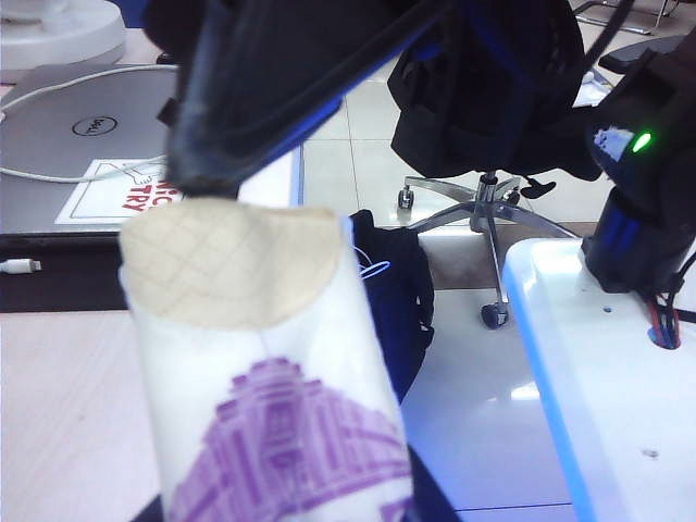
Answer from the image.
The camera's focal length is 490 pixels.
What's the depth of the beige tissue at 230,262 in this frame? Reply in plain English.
About 9.3 cm from the camera.
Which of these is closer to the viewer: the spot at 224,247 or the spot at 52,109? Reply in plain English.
The spot at 224,247, by the look of it.
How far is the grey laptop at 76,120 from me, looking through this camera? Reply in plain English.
47.1 cm, roughly.
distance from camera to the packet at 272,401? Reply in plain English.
8.2 cm.
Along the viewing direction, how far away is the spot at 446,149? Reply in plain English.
Estimated at 92.2 cm.
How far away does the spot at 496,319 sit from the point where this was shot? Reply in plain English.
I'd say 122.8 cm.
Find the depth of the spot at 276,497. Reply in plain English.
7.5 cm, roughly.
